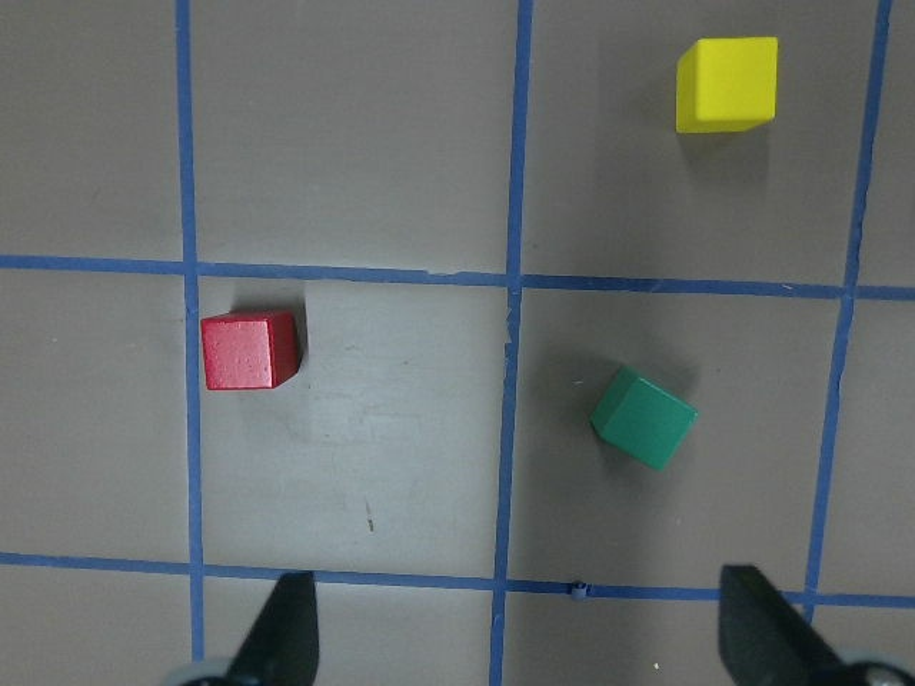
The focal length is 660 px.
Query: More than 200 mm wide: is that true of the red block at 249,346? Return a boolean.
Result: false
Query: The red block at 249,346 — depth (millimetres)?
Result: Looks like 441 mm.
